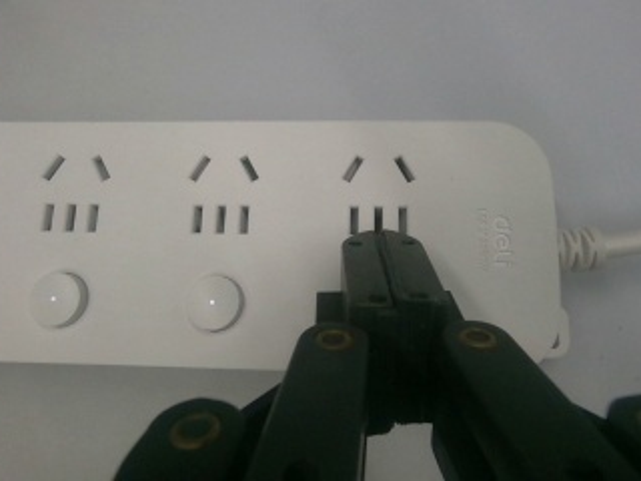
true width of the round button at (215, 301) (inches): 0.5
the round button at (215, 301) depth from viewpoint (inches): 4.4
